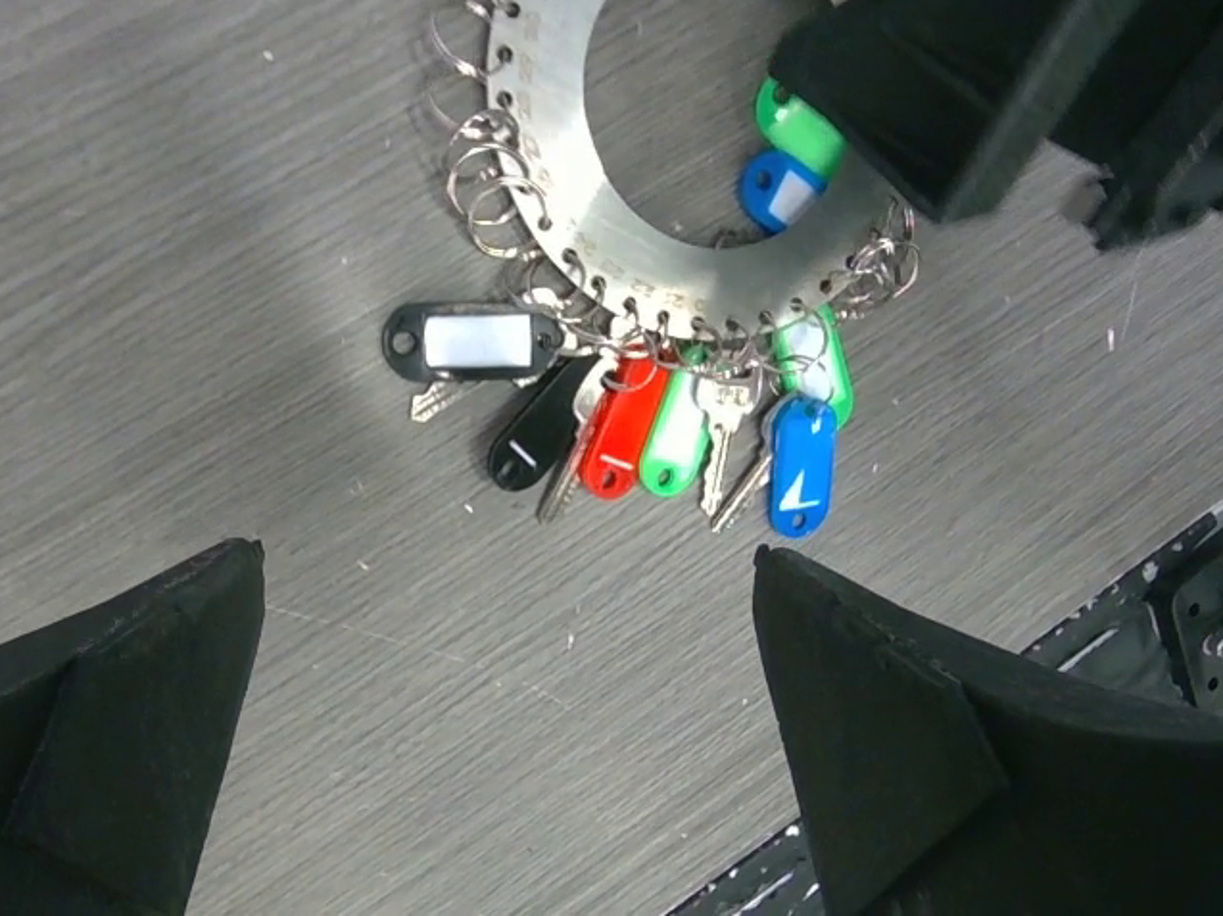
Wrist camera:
- From the camera's view, which side of the black-tagged key at (455, 340) faces away from the blue tag at (805, 421), right or left, so a sideways reach there won't hit the blue tag at (805, 421)?
- Left.
- If I tell a helper to swap the metal key at (563, 484) with the blue tag at (805, 421), in which direction would they carry the blue tag at (805, 421) across the image, right or left?
- Left.
- Which of the metal key at (563, 484) or the black-tagged key at (455, 340) sits with a smaller gap to the image's upper border?
- The black-tagged key.
